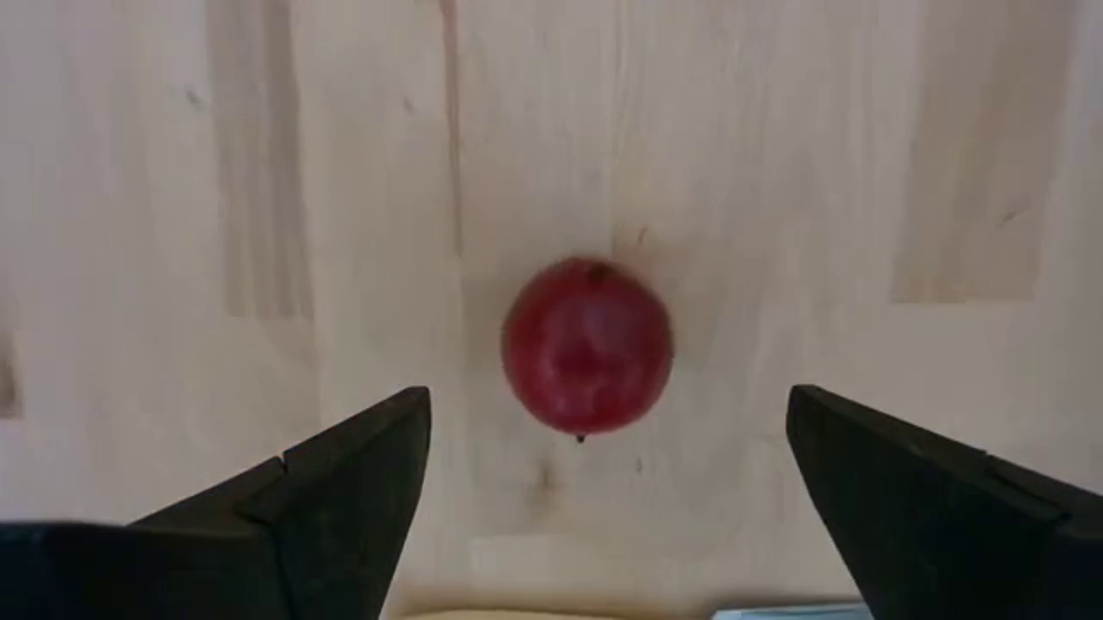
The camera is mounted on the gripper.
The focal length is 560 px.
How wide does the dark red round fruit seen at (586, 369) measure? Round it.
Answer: 5 centimeters.
